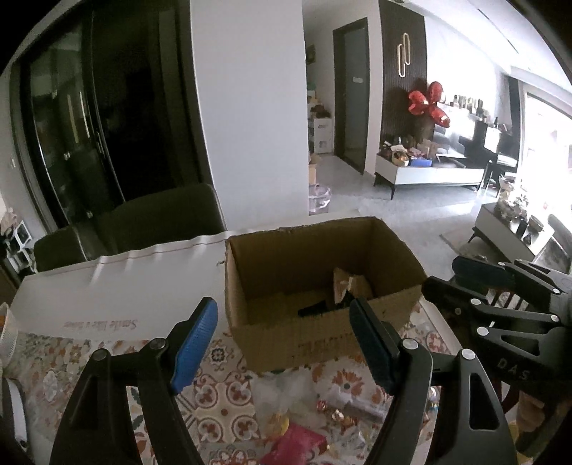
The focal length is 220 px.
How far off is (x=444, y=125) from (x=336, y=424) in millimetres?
2646

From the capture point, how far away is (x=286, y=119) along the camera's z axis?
3.648 ft

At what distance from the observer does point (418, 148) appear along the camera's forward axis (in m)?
1.982

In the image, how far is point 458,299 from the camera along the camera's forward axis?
101 millimetres

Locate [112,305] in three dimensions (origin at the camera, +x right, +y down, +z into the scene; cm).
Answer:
(-40.2, 14.6, 38.5)

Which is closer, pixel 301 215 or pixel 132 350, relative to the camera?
pixel 132 350

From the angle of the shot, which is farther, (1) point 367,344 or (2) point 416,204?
(2) point 416,204

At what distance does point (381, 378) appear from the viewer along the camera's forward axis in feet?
0.219

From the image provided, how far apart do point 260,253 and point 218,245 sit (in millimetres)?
248

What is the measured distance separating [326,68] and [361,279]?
3.652 metres

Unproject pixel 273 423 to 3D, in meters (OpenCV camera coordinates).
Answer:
(-0.014, 0.237, 0.217)

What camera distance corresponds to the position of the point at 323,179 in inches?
101.26

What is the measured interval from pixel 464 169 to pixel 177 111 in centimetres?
318.0

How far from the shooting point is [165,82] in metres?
0.915

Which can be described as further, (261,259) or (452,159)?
(452,159)

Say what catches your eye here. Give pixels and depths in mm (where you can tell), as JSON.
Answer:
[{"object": "open cardboard box", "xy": [322, 336], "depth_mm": 227}, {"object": "dark snack packet", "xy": [315, 308], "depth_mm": 364}, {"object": "red packet", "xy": [297, 444]}, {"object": "white sheet", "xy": [118, 286], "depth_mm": 432}, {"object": "tan packet", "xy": [345, 284], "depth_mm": 346}]

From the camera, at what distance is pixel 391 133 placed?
2029mm

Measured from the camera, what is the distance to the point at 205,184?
1.906ft
